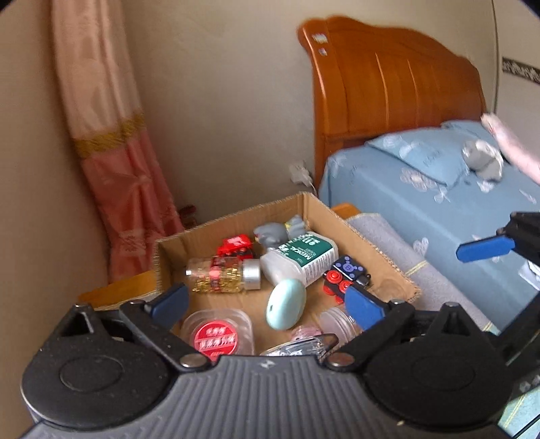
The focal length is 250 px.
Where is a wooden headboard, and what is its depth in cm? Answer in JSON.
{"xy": [379, 81], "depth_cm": 96.2}
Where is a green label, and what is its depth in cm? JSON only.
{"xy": [304, 249], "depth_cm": 31.8}
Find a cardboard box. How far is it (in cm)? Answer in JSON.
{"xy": [199, 241], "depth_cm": 37.0}
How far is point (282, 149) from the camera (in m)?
1.167
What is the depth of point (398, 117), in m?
1.067
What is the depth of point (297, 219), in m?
0.372
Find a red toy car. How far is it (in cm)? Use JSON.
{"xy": [239, 246], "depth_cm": 36.6}
